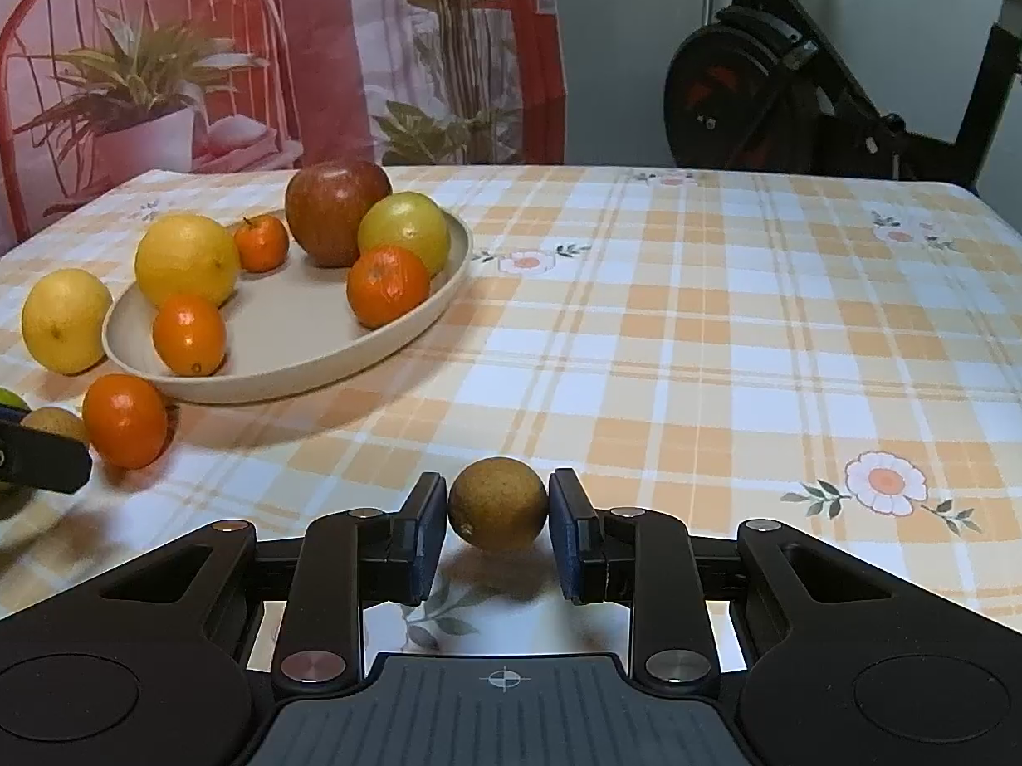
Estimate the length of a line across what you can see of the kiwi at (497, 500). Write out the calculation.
Real size ≈ 2.2 cm
Edge pixels: (497, 457), (497, 552)
Apparent size = 552 - 457 = 95 px
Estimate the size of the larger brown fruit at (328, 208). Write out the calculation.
Real size ≈ 5.5 cm
Edge pixels: (307, 252), (353, 161)
Apparent size = sqrt((353 - 307)^2 + (252 - 161)^2) = 102 px
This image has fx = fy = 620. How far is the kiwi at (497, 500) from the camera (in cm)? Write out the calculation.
Distance = focal length * real size / apparent size = 620 * 2.2 / 95 = 14.4 cm
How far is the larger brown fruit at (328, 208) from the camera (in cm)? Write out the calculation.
Distance = focal length * real size / apparent size = 620 * 5.5 / 102 = 33.4 cm
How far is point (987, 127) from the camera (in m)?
0.723
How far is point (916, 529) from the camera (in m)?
0.155
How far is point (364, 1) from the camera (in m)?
0.789
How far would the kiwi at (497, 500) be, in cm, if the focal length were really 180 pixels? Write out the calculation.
Distance = focal length * real size / apparent size = 180 * 2.2 / 95 = 4.2 cm
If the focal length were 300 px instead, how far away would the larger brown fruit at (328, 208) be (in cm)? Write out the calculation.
Distance = focal length * real size / apparent size = 300 * 5.5 / 102 = 16.2 cm
